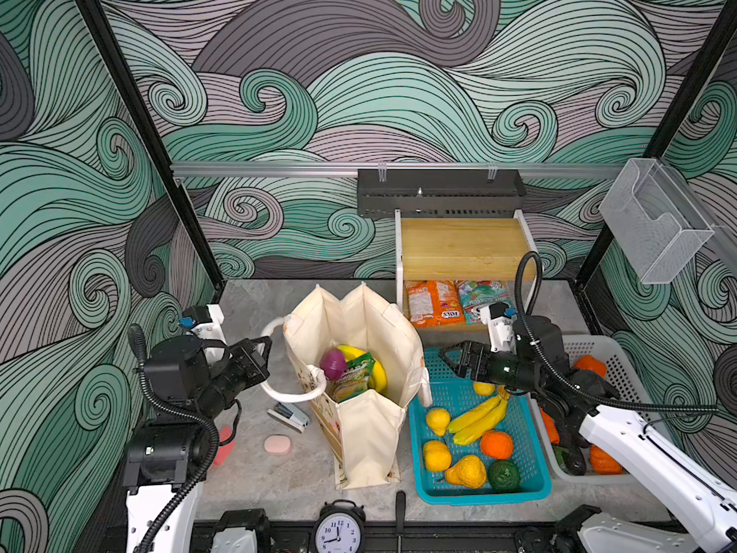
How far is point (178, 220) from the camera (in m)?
1.06
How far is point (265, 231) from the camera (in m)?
1.14
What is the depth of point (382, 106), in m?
0.87
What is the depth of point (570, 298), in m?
1.19
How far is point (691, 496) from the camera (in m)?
0.42
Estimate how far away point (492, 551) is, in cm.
76.2
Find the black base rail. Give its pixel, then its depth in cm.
(277, 547), 74.7 cm
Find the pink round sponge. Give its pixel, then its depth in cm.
(275, 444), 87.8 cm
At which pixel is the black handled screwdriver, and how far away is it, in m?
(400, 499), 0.809 m
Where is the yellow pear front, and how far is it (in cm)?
(469, 471), 79.3 cm
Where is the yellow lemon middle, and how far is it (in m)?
(438, 420), 0.884 m
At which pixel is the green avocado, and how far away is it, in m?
(503, 474), 0.797 m
